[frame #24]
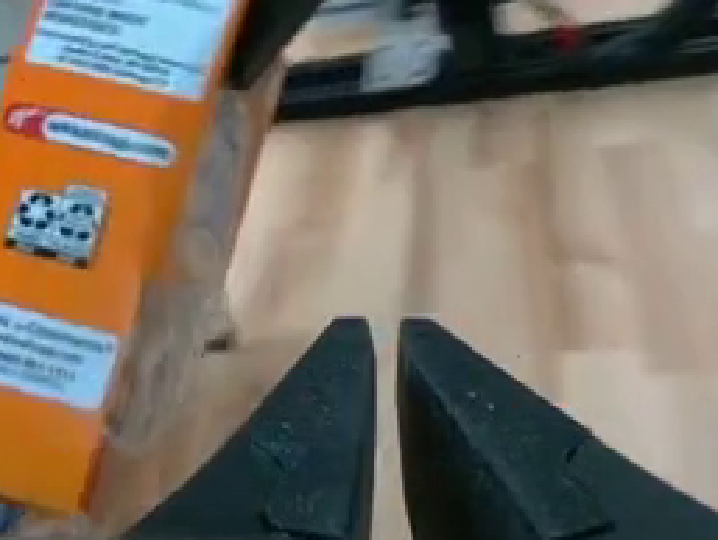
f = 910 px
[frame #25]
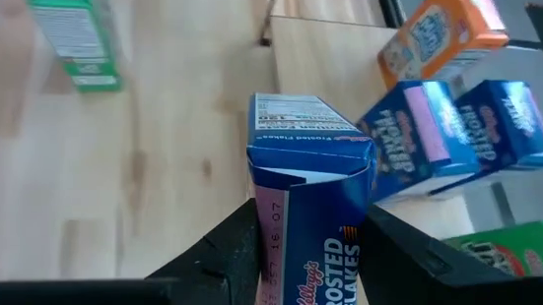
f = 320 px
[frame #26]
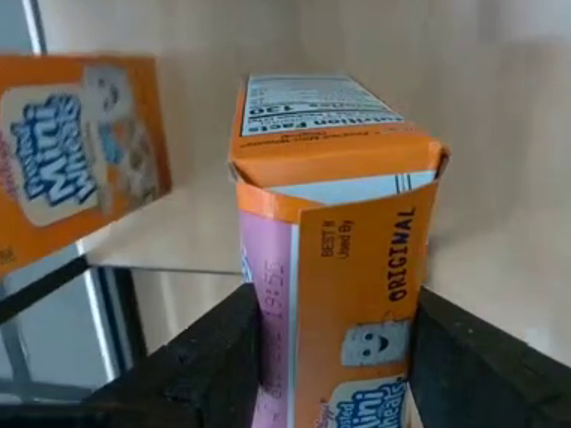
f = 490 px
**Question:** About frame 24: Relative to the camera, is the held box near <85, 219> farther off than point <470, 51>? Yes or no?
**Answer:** no

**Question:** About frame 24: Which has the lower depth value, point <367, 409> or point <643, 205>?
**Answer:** point <367, 409>

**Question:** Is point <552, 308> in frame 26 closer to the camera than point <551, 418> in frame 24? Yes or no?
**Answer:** no

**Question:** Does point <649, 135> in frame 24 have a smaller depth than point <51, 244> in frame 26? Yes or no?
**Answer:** no

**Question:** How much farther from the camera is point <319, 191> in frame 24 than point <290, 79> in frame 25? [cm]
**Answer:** 31.0

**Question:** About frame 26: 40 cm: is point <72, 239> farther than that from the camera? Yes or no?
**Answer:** no

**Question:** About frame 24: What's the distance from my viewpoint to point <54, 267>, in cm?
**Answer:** 16.5

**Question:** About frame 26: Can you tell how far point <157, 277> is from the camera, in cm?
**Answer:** 34.1

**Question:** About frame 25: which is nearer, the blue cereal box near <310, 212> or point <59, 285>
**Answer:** point <59, 285>

